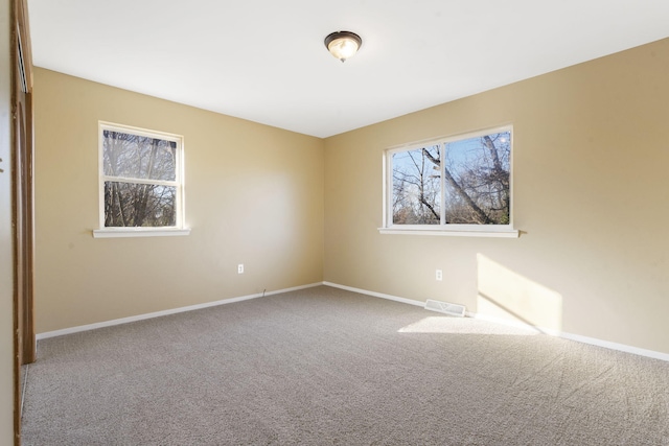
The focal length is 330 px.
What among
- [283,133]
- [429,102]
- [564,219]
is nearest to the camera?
[564,219]

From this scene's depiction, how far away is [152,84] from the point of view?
3.27 metres

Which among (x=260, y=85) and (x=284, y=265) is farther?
(x=284, y=265)

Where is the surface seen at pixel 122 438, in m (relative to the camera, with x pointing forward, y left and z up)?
(1.61, 1.04, -1.06)

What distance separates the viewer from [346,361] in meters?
2.46

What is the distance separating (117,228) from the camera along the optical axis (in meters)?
3.38

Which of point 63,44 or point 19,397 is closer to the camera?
point 19,397

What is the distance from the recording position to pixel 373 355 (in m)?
2.57

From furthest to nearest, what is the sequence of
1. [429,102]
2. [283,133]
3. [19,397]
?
[283,133]
[429,102]
[19,397]

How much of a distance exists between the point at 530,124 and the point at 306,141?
3059 millimetres

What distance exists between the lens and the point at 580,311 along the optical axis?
9.42 feet

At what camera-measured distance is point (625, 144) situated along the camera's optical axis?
2.64 m

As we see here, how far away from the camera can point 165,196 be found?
3.77m

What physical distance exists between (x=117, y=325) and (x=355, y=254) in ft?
9.82

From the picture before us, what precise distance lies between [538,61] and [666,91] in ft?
3.00

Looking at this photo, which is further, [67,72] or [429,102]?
[429,102]

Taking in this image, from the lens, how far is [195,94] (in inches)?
139

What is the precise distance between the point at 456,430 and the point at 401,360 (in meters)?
0.82

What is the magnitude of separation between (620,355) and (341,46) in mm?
3223

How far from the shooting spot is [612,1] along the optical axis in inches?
81.6

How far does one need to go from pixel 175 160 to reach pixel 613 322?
459cm

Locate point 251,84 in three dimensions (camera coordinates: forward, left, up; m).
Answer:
(3.27, 0.83, 1.39)

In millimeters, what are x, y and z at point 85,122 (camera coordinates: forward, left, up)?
(3156, 2402, 967)
